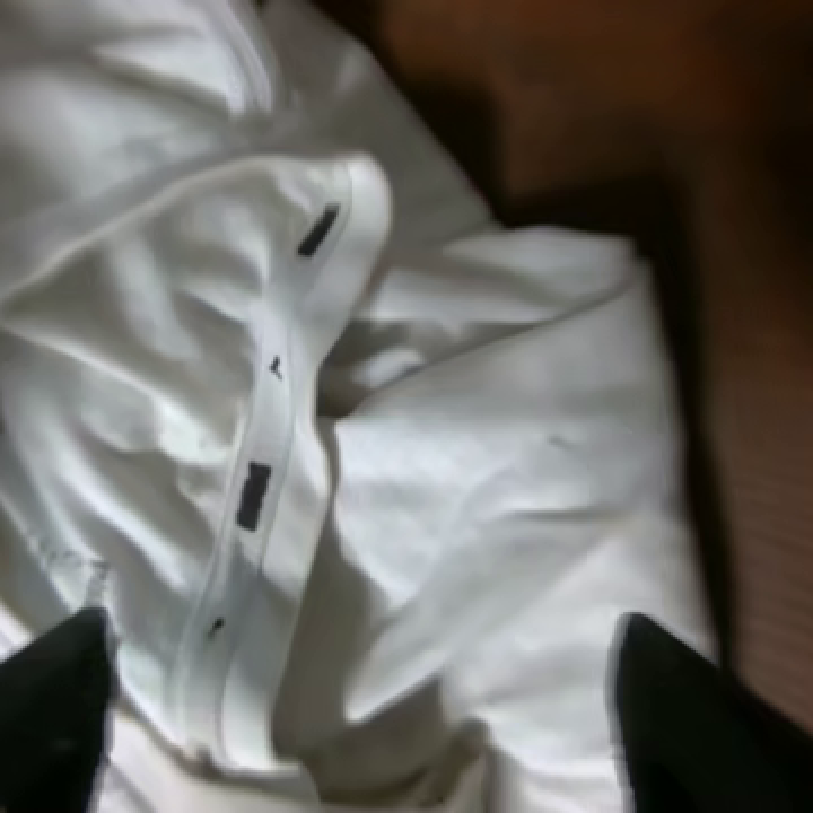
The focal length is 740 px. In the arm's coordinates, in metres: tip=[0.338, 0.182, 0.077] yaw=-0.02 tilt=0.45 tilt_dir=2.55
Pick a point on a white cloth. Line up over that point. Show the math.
White cloth: pixel (276, 425)
Spot straight below the gripper: (468, 533)
Gap right in the picture ≈ -0.039 m
Gap up in the picture ≈ 0.019 m
Picture right, in the arm's axes = (cos(yaw), sin(yaw)) = (cos(-0.02), sin(-0.02)) = (1.000, -0.020)
Picture up, in the arm's axes = (-sin(yaw), cos(yaw)) = (0.020, 1.000)
Move = gap right * picture right + gap up * picture up = -0.039 * (1.000, -0.020) + 0.019 * (0.020, 1.000) = (-0.039, 0.020) m
Target = tip + move = (0.338, 0.182) + (-0.039, 0.020) = (0.299, 0.202) m
Distance to move = sqrt((-0.039)^2 + 0.020^2) = 0.044 m
Lined up before the move (within 0.02 m)? 0.044 >= 0.02, so no
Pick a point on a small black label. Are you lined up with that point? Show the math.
Small black label: pixel (258, 482)
Spot straight below the gripper: (468, 533)
Gap right in the picture ≈ -0.042 m
Gap up in the picture ≈ 0.007 m
Picture right, in the arm's axes = (cos(yaw), sin(yaw)) = (cos(-0.02), sin(-0.02)) = (1.000, -0.020)
Picture up, in the arm's axes = (-sin(yaw), cos(yaw)) = (0.020, 1.000)
Move = gap right * picture right + gap up * picture up = -0.042 * (1.000, -0.020) + 0.007 * (0.020, 1.000) = (-0.042, 0.008) m
Target = tip + move = (0.338, 0.182) + (-0.042, 0.008) = (0.296, 0.190) m
Distance to move = sqrt((-0.042)^2 + 0.008^2) = 0.043 m
Lined up (within 0.02 m)? 0.043 >= 0.02, so no
